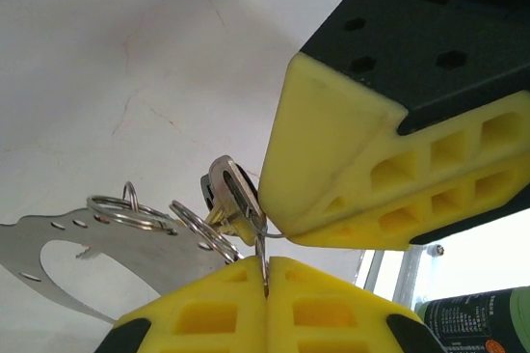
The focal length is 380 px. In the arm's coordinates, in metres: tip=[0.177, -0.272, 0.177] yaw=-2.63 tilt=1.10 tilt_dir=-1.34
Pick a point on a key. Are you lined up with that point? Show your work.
Key: pixel (231, 195)
Where the gripper would land if lowered vertically: (133, 336)
Error right in the picture ≈ -0.010 m, after correcting for the viewing angle (in raw pixels, the point is right of the landing spot)
Error up in the picture ≈ 0.021 m
Picture right, in the arm's axes = (cos(yaw), sin(yaw)) = (cos(-2.63), sin(-2.63)) = (-0.872, -0.490)
Picture up, in the arm's axes = (-sin(yaw), cos(yaw)) = (0.490, -0.872)
Move = error right * picture right + error up * picture up = -0.010 * (-0.872, -0.490) + 0.021 * (0.490, -0.872) = (0.019, -0.013) m
Goal = tip + move = (0.177, -0.272) + (0.019, -0.013) = (0.196, -0.285) m
Distance to move = sqrt(0.019^2 + (-0.013)^2) = 0.023 m
Lined up (within 0.02 m)? 0.023 >= 0.02, so no
